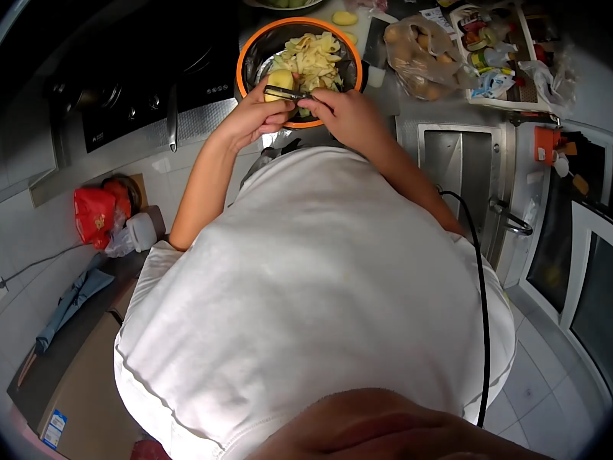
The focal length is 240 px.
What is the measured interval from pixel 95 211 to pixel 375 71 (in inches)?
62.17

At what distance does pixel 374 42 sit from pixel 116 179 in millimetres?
1680

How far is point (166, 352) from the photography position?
0.17 m

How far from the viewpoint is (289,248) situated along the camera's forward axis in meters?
0.24

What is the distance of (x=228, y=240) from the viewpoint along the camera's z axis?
251mm

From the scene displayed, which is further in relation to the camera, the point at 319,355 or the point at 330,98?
the point at 330,98

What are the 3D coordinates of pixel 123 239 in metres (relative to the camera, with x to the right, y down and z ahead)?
(-1.251, 0.071, 1.259)

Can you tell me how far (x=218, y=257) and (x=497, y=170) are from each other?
1063 mm

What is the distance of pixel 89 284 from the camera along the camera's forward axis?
87.2cm

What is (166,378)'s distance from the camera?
0.15 m

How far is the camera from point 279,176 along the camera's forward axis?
34.7cm

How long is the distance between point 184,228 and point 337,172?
0.886ft

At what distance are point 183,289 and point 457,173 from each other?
1.15 m

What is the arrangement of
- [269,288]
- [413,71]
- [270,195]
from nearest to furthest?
[269,288]
[270,195]
[413,71]

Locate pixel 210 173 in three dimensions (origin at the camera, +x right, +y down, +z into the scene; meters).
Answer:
(-0.150, -0.088, 0.343)

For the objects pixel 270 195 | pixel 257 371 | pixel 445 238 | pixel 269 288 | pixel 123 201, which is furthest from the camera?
pixel 123 201

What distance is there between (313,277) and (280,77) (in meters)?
0.31

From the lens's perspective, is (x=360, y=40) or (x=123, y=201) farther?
(x=123, y=201)

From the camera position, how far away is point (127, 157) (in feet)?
3.96

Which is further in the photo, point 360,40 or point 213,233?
point 360,40

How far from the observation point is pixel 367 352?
17.0 centimetres

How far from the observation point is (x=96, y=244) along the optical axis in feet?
3.54

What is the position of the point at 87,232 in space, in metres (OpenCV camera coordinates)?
(-1.336, 0.024, 0.975)
